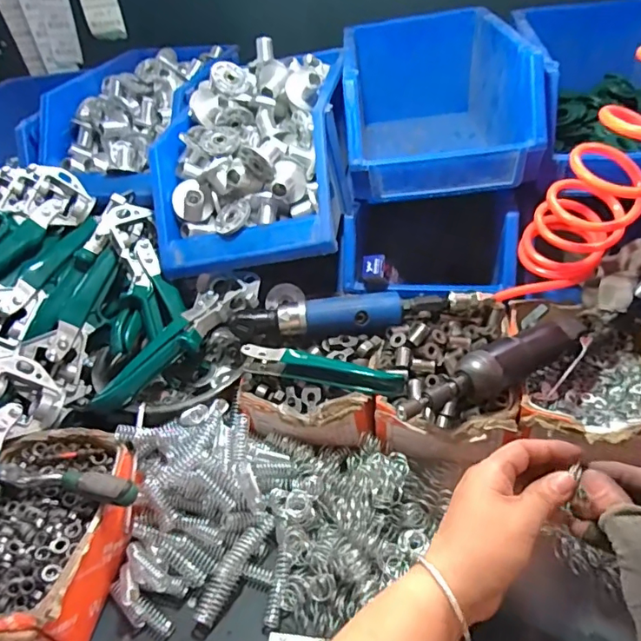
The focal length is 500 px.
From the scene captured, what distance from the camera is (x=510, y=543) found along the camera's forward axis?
31.1 cm

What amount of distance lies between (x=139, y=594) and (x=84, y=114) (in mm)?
603

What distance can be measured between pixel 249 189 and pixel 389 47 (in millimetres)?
373

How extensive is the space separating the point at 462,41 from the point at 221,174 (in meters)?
0.442

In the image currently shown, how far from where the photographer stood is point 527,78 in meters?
0.498

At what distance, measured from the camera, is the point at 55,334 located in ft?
1.722

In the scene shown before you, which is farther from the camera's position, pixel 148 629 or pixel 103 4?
pixel 103 4

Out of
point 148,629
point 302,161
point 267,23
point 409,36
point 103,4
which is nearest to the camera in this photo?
point 148,629

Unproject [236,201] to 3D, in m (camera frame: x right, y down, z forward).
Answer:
(-0.090, -0.127, 0.534)

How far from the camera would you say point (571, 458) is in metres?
0.358

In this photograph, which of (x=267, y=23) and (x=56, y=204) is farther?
(x=267, y=23)

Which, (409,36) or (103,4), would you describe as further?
(103,4)

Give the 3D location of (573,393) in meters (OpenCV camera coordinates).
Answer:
(0.239, 0.069, 0.470)

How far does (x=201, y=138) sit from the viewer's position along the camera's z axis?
57.5cm

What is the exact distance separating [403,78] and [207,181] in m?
0.401

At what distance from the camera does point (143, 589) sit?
40.2 cm

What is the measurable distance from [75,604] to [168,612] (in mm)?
75

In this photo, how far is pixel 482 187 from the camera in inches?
20.88

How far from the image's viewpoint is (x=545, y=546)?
405mm

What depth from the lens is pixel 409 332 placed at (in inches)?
19.93

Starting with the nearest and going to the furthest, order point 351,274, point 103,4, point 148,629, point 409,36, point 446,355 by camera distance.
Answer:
point 148,629, point 446,355, point 351,274, point 409,36, point 103,4

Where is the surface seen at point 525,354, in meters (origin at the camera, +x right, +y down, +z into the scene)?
(0.182, 0.030, 0.441)

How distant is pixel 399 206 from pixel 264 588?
0.505m
